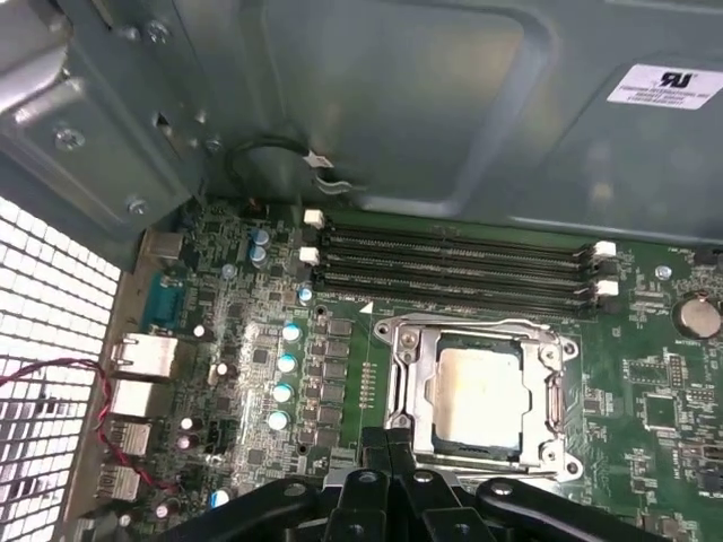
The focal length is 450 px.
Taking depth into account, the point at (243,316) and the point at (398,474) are 12.9 centimetres apart.
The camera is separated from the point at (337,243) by 23.3 centimetres.
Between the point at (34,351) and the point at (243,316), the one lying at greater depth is the point at (243,316).
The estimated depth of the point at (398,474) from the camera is 12.0 centimetres.
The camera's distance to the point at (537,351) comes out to 21.8 centimetres.
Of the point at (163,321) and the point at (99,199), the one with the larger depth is the point at (163,321).
